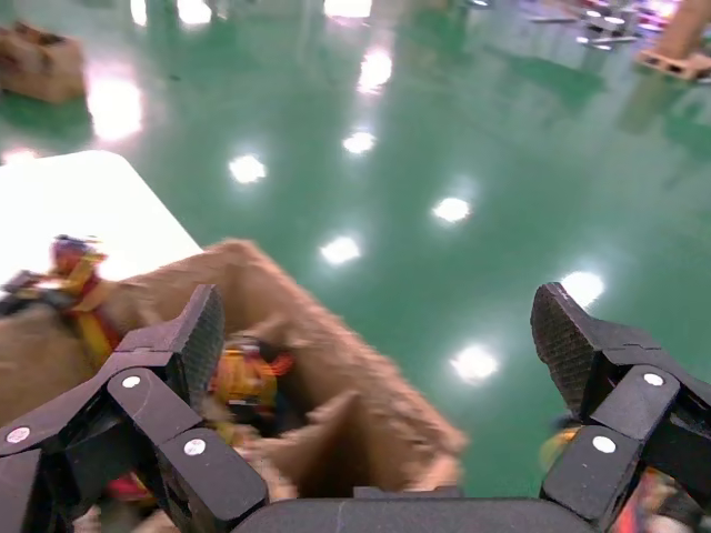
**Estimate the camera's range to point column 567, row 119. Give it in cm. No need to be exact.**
360 cm.

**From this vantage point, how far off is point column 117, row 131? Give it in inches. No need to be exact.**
92 in.

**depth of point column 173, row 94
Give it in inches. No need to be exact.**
108 in.

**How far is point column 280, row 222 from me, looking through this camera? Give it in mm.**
2030 mm.

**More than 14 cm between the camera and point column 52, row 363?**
Yes.

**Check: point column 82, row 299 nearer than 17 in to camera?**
Yes.

